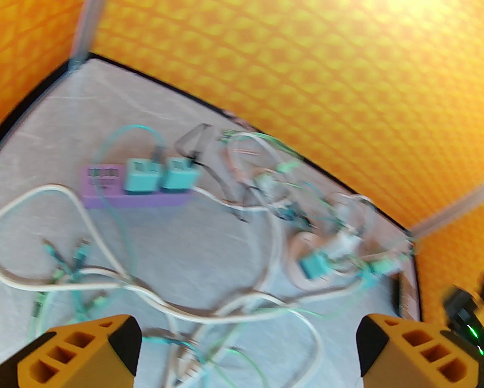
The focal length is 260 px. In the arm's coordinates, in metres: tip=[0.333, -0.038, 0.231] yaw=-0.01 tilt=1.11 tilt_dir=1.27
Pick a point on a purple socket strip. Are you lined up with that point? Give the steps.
Purple socket strip: pixel (116, 195)
Where the gripper would land if lowered straight down: (136, 330)
Offset right in the image ≈ -0.052 m
Offset up in the image ≈ 0.153 m
Image right, in the arm's axes = (cos(yaw), sin(yaw)) = (cos(-0.01), sin(-0.01)) = (1.000, -0.010)
Image up, in the arm's axes = (-sin(yaw), cos(yaw)) = (0.010, 1.000)
Move = offset right · image right + offset up · image up = -0.052 · (1.000, -0.010) + 0.153 · (0.010, 1.000) = (-0.050, 0.154) m
New position = tip + move = (0.333, -0.038) + (-0.050, 0.154) = (0.283, 0.116) m
Length of the move = √((-0.050)² + 0.154²) = 0.162 m
Lined up (within 0.02 m)? 0.162 ≥ 0.02, so no
